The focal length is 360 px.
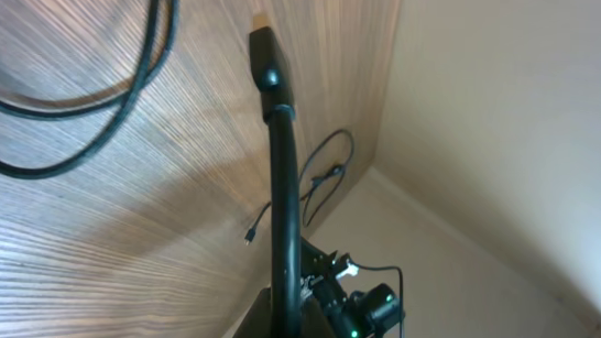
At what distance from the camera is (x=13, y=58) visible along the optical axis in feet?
0.626

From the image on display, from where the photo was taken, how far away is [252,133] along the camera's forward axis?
1.439ft

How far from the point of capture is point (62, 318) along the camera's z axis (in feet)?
1.191

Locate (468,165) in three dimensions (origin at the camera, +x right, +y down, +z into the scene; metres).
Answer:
(0.360, -0.007, 0.777)

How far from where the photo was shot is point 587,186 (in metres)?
0.597

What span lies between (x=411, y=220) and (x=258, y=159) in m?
0.729

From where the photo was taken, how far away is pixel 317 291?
0.592 metres

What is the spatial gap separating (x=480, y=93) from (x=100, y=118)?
559 mm

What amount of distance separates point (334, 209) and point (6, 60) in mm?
968

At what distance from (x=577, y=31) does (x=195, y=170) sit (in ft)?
1.516

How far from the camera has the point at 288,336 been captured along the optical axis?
0.070 meters

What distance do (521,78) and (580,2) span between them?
134mm

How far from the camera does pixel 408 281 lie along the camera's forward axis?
1023 millimetres

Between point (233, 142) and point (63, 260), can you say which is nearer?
point (63, 260)

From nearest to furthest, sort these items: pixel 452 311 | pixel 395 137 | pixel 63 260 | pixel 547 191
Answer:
pixel 63 260
pixel 547 191
pixel 395 137
pixel 452 311

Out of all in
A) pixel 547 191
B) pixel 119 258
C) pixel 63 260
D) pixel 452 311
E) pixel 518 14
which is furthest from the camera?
pixel 452 311

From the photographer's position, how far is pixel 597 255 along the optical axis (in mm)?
725

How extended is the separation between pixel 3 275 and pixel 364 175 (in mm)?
970

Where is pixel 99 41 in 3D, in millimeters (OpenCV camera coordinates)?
(-126, -80, 222)

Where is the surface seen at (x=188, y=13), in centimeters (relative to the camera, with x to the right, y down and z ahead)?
(-8.2, -11.4, 26.3)

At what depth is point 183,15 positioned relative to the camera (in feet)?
0.852

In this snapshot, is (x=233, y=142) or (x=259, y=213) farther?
(x=259, y=213)

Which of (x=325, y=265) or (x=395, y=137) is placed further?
(x=395, y=137)
